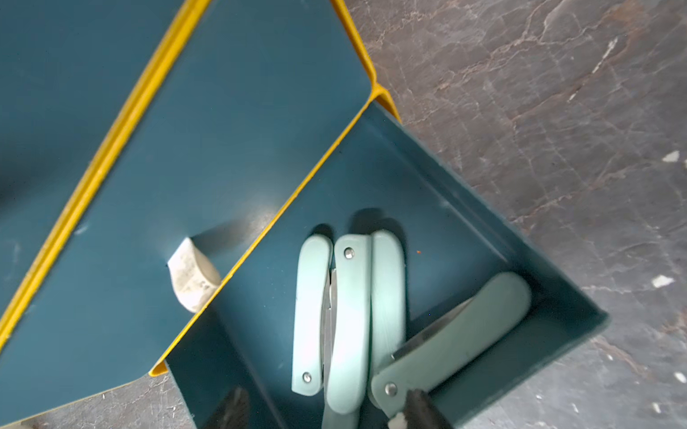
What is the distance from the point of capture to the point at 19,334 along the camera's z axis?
0.085 metres

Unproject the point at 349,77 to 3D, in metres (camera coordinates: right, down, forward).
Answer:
(0.002, -0.045, 0.108)

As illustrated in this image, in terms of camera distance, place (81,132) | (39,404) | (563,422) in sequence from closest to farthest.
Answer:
(81,132) < (39,404) < (563,422)

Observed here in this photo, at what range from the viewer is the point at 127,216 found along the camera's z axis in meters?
0.084

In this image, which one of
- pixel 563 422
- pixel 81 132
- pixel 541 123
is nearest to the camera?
pixel 81 132

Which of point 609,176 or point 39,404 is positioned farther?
point 609,176

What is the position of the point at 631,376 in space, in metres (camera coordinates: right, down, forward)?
(0.131, 0.069, 0.140)

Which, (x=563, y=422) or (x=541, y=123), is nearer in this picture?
(x=563, y=422)

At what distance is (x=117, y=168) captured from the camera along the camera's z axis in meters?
0.073

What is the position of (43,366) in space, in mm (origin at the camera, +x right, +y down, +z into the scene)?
(-108, 51, 100)

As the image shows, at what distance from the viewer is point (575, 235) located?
0.515 feet

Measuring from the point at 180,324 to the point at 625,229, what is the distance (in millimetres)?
218

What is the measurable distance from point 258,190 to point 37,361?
0.094 m

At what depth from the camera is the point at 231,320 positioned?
0.729 feet

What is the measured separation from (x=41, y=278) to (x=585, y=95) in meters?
0.238

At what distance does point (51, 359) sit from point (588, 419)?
0.749 ft

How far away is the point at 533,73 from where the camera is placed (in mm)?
176

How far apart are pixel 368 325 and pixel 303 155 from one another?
10.5 centimetres

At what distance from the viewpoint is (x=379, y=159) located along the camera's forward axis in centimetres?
19.7

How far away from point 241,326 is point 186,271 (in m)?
0.134

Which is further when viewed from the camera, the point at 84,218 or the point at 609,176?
the point at 609,176

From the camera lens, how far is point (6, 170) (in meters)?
0.059

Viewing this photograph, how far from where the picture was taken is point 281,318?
21.0cm
